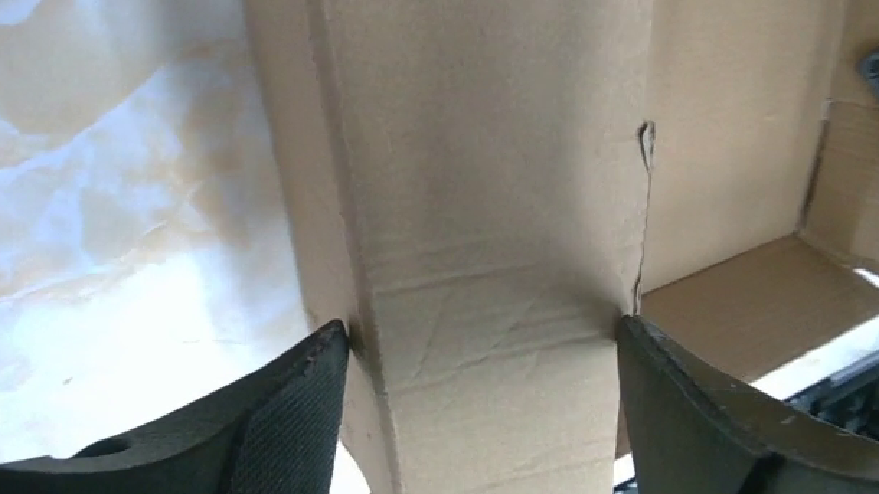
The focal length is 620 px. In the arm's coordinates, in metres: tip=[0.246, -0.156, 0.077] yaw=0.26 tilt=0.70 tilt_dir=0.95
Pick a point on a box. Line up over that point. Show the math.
Box: pixel (496, 117)
Going straight down, the gripper lands at: (487, 331)
Gap right in the picture ≈ -0.004 m
Gap up in the picture ≈ 0.054 m
Picture right, in the arm's axes = (cos(yaw), sin(yaw)) = (cos(0.26), sin(0.26)) = (0.966, 0.257)
Picture up, in the arm's axes = (-sin(yaw), cos(yaw)) = (-0.257, 0.966)
Move = gap right × picture right + gap up × picture up = -0.004 × (0.966, 0.257) + 0.054 × (-0.257, 0.966) = (-0.018, 0.051) m
Goal = tip + move = (0.246, -0.156) + (-0.018, 0.051) = (0.228, -0.105) m
Length of the move = √((-0.018)² + 0.051²) = 0.054 m
Lined up already (within 0.02 m)? 0.054 ≥ 0.02, so no
